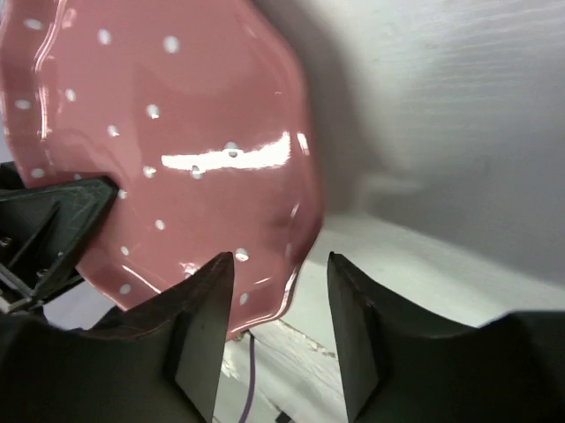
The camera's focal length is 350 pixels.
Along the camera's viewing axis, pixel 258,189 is 14.7 cm out.
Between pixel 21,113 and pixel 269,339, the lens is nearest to pixel 21,113.
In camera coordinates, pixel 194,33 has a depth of 12.9 cm.
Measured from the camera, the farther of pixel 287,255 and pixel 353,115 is pixel 287,255.
